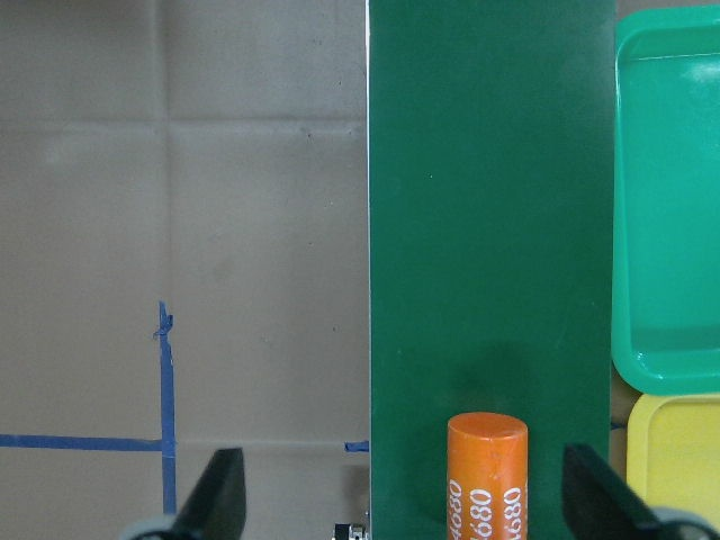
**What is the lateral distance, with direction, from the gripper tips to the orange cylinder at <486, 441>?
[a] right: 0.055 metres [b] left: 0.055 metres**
a

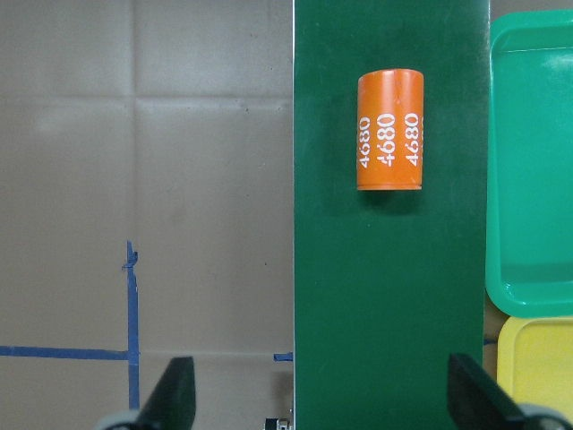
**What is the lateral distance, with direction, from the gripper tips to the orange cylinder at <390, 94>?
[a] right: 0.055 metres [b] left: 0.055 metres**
a

